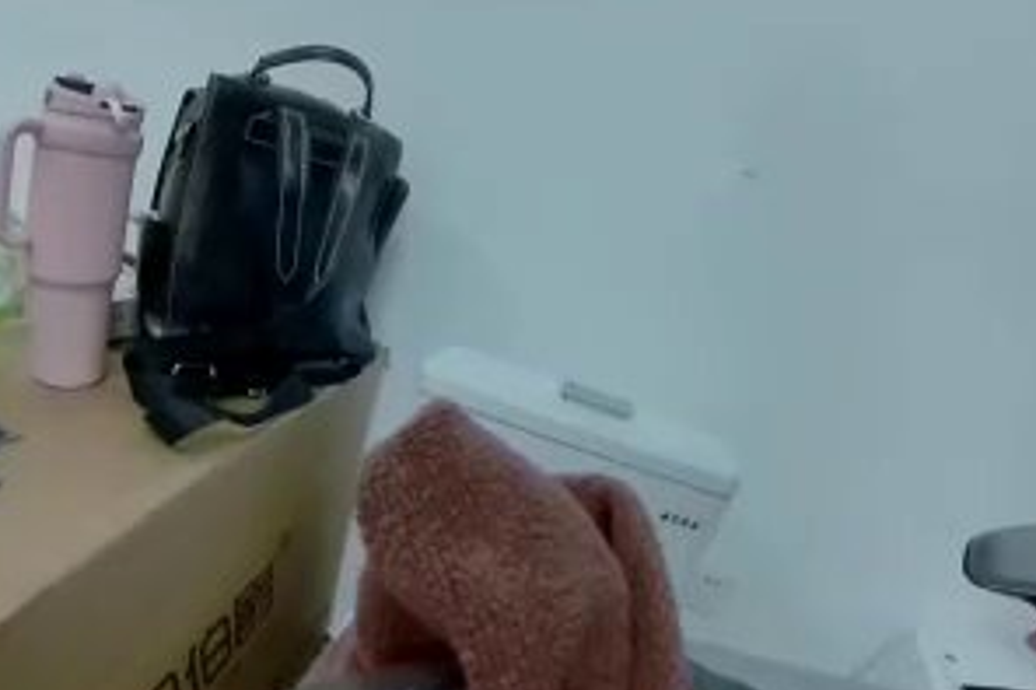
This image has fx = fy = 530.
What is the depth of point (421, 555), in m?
0.082
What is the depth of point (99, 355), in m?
0.378
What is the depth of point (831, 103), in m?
0.622
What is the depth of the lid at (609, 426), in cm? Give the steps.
Real size: about 34.1 cm
Edges: (429, 364), (737, 471)
Size in the image = sqrt((737 - 429)^2 + (471 - 364)^2) = 326 px
Distance from the camera = focal length * real size / size in the image = 530 * 34.1 / 326 = 55.4 cm
